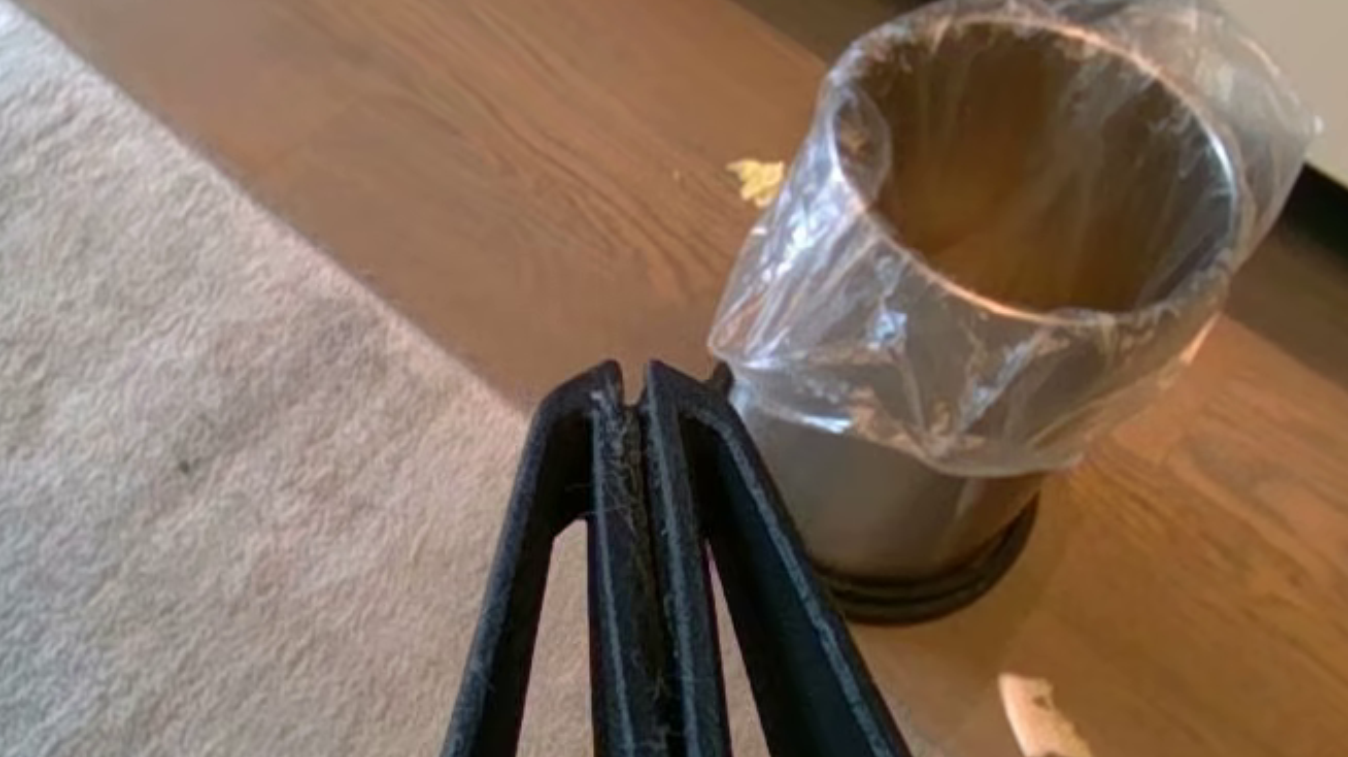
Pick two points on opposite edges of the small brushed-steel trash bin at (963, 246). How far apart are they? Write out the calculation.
True span ≈ 19.8 cm
Edge pixels: (816, 117), (1141, 404)
Span in pixels = √((1141 − 816)² + (404 − 117)²) = 434 px
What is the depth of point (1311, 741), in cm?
83.4
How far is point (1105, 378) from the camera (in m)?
0.594
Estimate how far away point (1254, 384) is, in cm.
96.1
